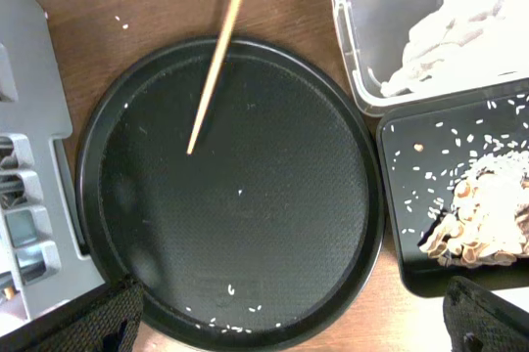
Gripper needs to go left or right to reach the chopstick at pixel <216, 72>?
Relative to the end effector, the chopstick at pixel <216, 72> falls on the left.
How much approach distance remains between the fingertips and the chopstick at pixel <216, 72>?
Counting only the direction the gripper points, the chopstick at pixel <216, 72> is ahead of the jaw tips by 0.298m.
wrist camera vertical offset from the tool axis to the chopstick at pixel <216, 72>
Looking through the wrist camera, the vertical separation between the gripper's forward line and the chopstick at pixel <216, 72> is 0.028m up.
